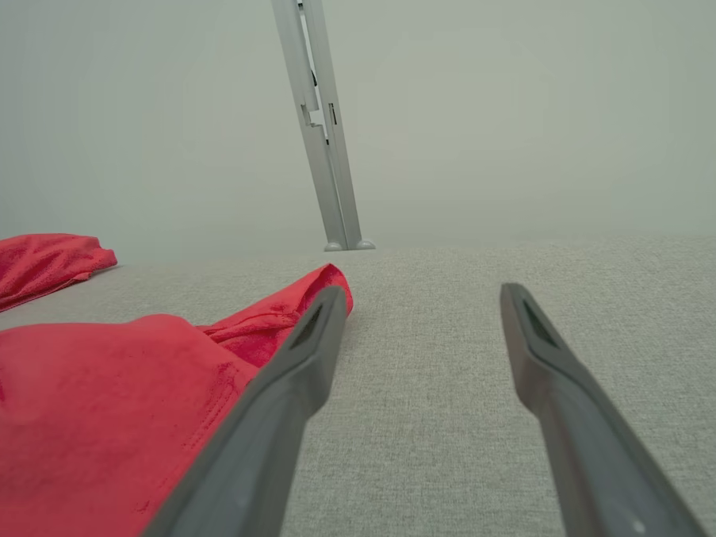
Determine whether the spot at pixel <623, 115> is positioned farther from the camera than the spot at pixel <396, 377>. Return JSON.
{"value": true}
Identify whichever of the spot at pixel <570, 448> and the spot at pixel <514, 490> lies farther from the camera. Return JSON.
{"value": "spot at pixel <514, 490>"}
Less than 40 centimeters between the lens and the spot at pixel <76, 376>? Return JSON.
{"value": true}
